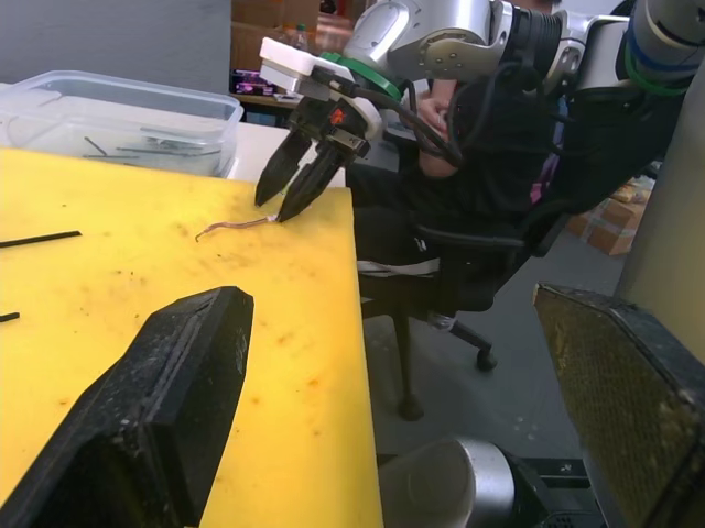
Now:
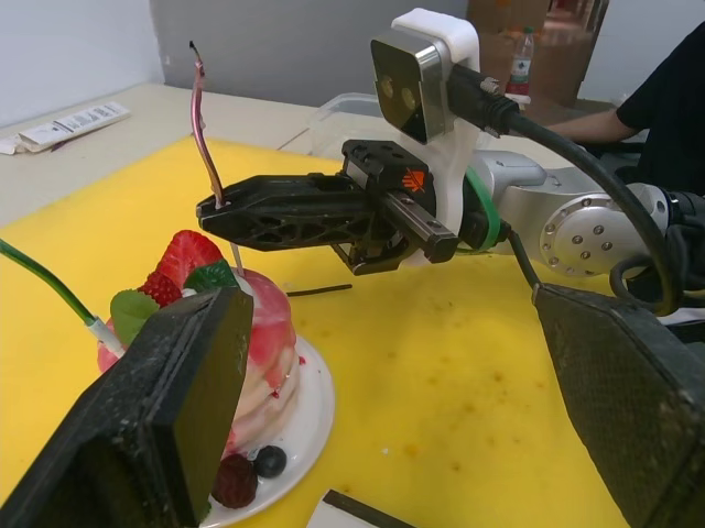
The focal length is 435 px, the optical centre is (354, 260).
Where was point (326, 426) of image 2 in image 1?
out of view
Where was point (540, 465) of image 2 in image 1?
[250, 503]
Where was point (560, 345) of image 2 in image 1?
on the gripper
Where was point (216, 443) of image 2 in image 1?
on the gripper
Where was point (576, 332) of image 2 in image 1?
on the gripper
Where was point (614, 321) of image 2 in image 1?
on the gripper
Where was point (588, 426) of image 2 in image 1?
on the gripper
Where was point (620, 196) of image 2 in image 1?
moved
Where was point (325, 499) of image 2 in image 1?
out of view
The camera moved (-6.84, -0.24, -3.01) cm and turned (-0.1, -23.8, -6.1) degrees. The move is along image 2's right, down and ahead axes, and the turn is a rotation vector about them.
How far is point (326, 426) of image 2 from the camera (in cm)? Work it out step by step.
In image 1: out of view, so can't triangulate
Estimated depth ≈ 20.9 cm
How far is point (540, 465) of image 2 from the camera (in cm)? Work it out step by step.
In image 1: (250, 503)
Lens distortion: small
Without the rotation = (250, 503) rotated by (0.1, 23.8, 6.1) degrees = (408, 494)
Shift in x = 408 − 540 = -132 px
Pixels from centre = 408 − 354 = 54 px
Depth = (focal length × move right − pixels from centre × move ahead) / shift = (435 × (-6.84) − 54 × (-3.01)) / (-132) = (-2975.4 − (-162.54)) / (-132) = -2812.86 / (-132) = 21.3 cm
